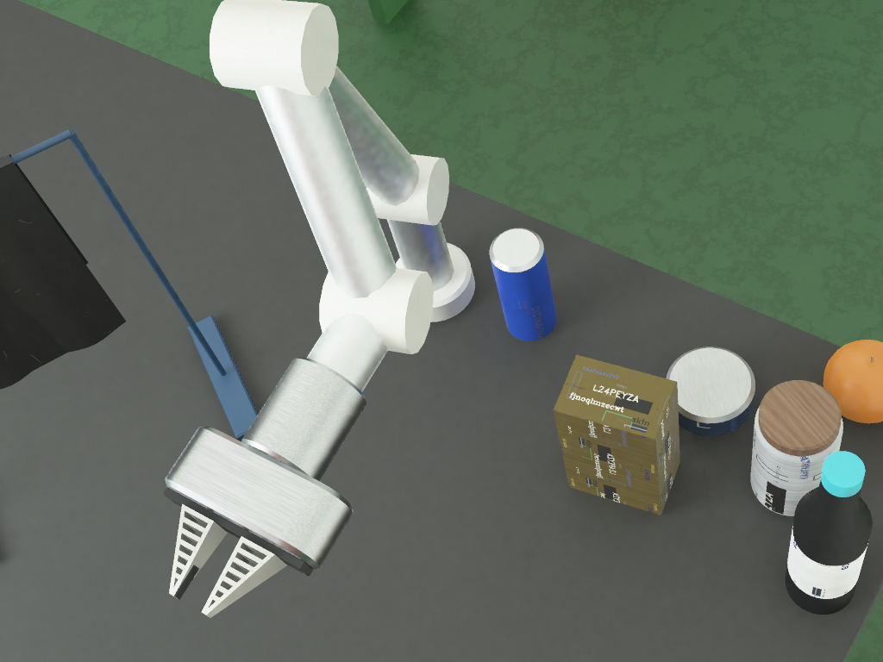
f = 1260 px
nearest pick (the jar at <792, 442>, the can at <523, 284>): jar
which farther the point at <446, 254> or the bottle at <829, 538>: point at <446, 254>
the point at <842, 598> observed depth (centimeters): 108
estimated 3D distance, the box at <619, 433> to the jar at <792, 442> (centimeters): 14
